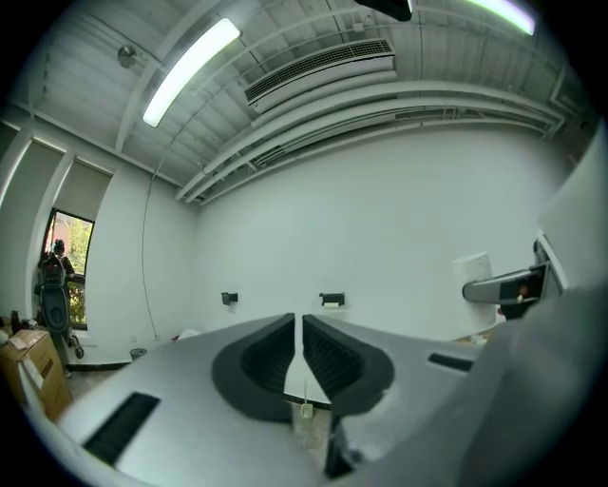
Operator: Report the depth value at pixel (396, 208).
Robot: 1004 mm
Operator: What's the distance to the holder at pixel (332, 299) from the camera position?
Robot: 1006 mm
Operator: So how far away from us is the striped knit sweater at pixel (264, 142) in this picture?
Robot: not visible
